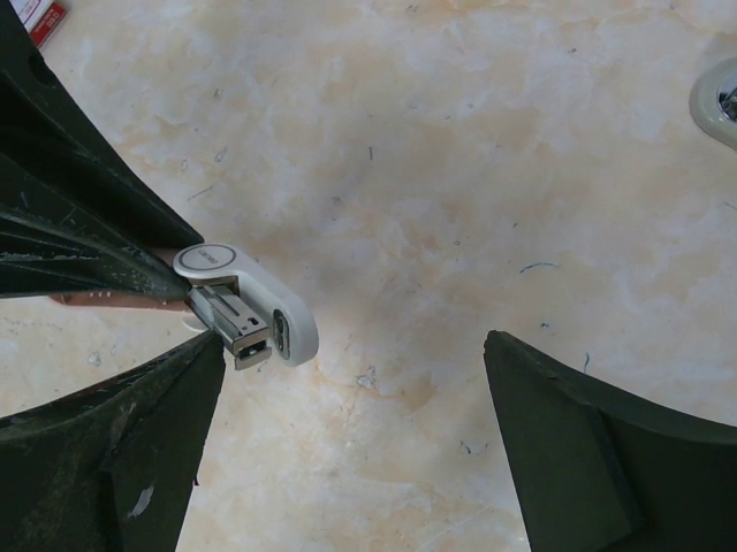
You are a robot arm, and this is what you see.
> depth of the point at (334, 221)
0.242m
> How far into the scene is the stapler seen at (259, 311), counting from the camera?
0.157m
> In terms of depth, which comes first from the camera: the point at (463, 454) or the point at (70, 87)?
the point at (463, 454)
> Quick one: depth of the point at (715, 297)?
0.193m
> the depth at the point at (647, 290)?
0.201m
> What's the distance from my viewpoint to the point at (533, 514)?
0.110m
